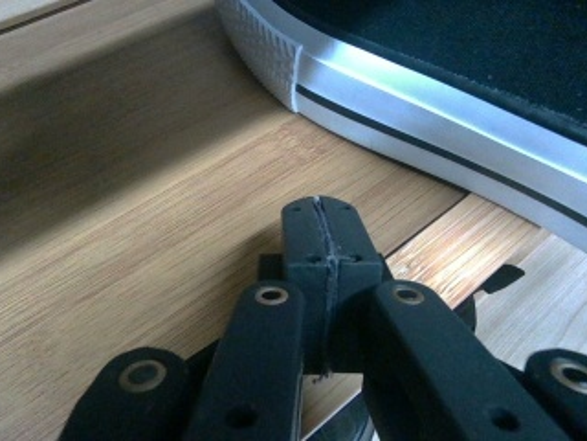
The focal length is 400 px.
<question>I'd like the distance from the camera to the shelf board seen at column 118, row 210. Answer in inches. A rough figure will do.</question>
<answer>approximately 5 in</answer>
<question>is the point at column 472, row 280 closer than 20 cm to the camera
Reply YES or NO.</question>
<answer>YES</answer>
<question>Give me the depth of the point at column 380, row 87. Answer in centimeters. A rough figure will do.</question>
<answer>approximately 12 cm</answer>
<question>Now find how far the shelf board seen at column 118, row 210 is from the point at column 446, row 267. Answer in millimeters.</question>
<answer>approximately 99 mm</answer>
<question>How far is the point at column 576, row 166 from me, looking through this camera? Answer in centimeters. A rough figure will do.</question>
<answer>approximately 10 cm</answer>
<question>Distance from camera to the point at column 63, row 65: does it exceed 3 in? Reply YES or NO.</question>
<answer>YES</answer>
